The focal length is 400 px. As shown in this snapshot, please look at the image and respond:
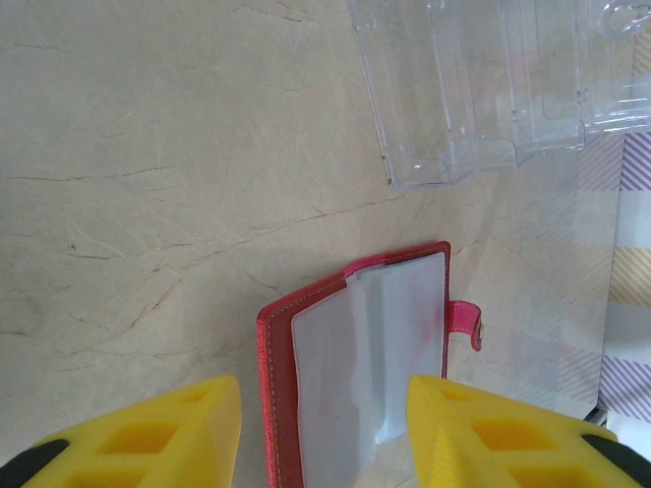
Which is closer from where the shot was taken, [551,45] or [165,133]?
[165,133]

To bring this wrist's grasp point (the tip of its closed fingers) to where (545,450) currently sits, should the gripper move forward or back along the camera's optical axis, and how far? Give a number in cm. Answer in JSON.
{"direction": "back", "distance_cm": 3.3}

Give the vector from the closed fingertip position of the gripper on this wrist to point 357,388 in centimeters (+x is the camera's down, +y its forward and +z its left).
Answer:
(3.2, 9.3, -1.7)

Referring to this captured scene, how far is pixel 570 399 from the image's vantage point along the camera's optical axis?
19.05 inches

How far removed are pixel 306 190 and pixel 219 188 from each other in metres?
0.042

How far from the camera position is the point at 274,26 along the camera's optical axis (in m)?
0.153

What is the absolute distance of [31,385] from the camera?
0.110 meters

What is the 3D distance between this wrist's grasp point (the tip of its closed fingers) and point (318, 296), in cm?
7.3

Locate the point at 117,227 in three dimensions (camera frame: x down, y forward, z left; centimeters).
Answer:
(-0.6, 12.2, 6.2)

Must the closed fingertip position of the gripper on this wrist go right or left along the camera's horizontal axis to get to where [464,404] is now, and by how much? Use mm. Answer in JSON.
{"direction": "right", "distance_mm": 26}

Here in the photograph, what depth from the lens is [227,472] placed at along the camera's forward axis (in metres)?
0.082

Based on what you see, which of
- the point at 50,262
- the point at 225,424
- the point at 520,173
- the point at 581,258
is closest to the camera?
the point at 225,424

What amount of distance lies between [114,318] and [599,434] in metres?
0.124

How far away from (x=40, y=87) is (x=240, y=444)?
14.0cm

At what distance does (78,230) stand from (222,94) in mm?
66

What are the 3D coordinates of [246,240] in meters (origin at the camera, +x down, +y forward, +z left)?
(-0.002, 0.153, 0.028)

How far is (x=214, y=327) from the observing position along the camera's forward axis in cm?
14.7

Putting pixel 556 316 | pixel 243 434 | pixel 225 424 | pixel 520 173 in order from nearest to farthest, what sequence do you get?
1. pixel 225 424
2. pixel 243 434
3. pixel 520 173
4. pixel 556 316

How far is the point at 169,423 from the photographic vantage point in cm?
7.0

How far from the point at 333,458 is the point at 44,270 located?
0.139m

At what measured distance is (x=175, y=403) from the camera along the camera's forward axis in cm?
7.6

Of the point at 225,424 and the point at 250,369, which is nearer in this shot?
the point at 225,424

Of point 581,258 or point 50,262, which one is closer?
point 50,262

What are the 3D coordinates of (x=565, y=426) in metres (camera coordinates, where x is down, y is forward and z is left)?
(0.030, 0.065, -0.041)

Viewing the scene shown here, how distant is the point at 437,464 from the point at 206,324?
9.7 cm

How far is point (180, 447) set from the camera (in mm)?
61

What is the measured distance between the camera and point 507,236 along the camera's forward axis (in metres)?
0.316
